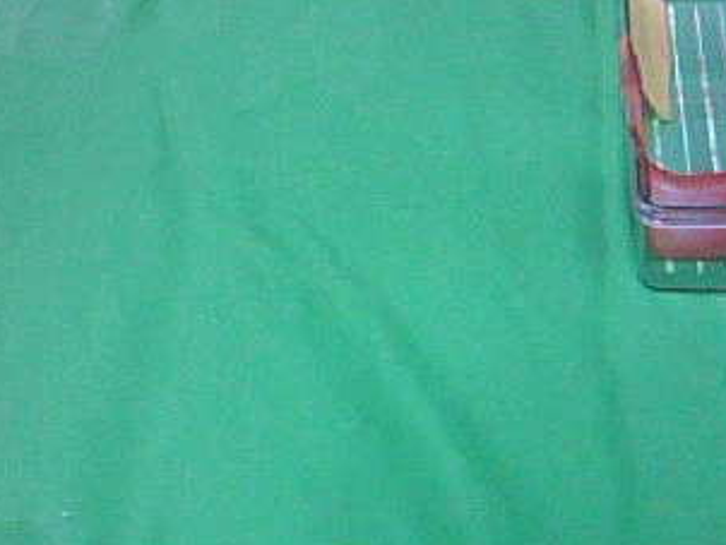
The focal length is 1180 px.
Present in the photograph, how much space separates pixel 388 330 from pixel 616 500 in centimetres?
10.5

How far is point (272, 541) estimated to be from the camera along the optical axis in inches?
15.41

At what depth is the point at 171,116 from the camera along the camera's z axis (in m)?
0.528

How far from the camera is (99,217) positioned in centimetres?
49.2

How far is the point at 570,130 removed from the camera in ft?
1.653

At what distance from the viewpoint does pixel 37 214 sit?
49.6cm

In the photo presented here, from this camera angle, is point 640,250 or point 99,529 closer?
point 99,529

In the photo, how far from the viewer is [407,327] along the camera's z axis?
0.443 meters

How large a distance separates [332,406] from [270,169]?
0.125 meters

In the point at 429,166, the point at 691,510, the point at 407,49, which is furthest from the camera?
the point at 407,49

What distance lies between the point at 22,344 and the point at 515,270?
0.191 metres

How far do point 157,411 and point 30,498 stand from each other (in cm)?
5.2

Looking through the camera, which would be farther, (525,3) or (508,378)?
(525,3)

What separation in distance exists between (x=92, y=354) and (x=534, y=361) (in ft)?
0.541

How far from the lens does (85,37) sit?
569mm

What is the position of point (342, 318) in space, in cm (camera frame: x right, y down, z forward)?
(-0.8, 1.7, 44.8)

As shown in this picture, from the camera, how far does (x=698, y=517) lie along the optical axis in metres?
0.386

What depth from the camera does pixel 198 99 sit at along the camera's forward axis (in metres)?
0.535

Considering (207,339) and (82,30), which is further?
(82,30)

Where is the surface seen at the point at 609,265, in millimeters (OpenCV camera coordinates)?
(95, -3, 456)

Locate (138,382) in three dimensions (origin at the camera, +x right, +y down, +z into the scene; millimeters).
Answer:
(-83, 41, 437)

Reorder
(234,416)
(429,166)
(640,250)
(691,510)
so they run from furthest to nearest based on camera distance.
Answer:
1. (429,166)
2. (640,250)
3. (234,416)
4. (691,510)

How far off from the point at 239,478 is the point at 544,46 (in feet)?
0.828
